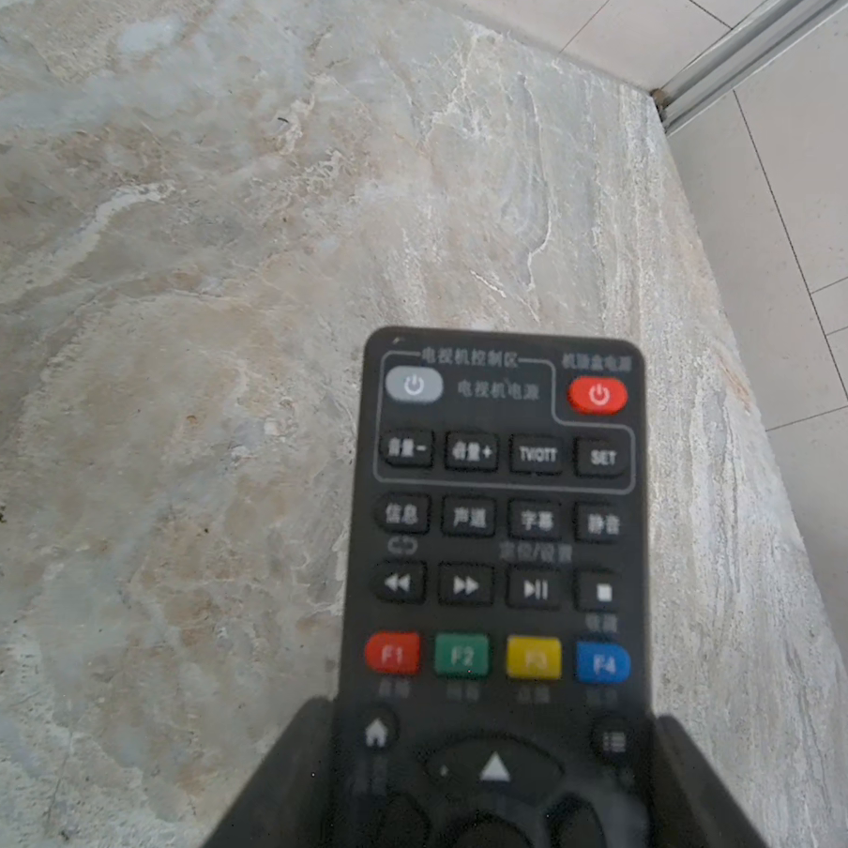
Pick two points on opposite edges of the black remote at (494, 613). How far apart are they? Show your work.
True size ≈ 4.1 cm
Opposite edges: (345, 612), (647, 615)
Size in the image = √((647 − 345)² + (615 − 612)²) = 302 px
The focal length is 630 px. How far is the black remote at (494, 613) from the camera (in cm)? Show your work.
Depth = focal length × true size ÷ size in the image = 630 × 4.1 ÷ 302 = 8.6 cm
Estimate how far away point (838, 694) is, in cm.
47.1
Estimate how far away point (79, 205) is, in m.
0.238
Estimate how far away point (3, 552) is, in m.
0.192
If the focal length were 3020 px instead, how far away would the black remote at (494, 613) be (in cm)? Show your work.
Depth = focal length × true size ÷ size in the image = 3020 × 4.1 ÷ 302 = 41.0 cm
